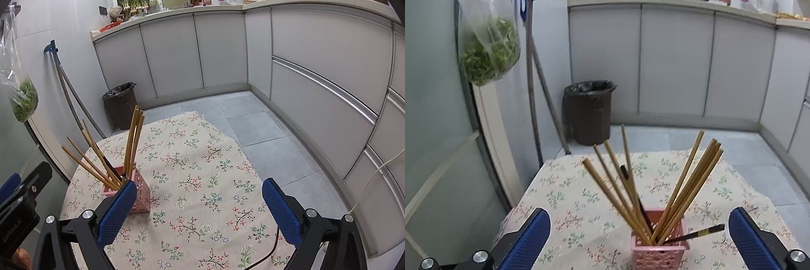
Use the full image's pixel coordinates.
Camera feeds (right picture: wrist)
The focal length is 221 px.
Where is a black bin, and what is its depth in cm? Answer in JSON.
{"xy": [589, 111], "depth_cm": 106.2}
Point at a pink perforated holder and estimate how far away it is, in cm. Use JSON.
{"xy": [658, 258], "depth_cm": 28.3}
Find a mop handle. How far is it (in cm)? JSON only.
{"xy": [531, 84], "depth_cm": 61.6}
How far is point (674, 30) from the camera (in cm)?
106.1
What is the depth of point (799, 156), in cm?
89.2
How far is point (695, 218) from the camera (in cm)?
42.4
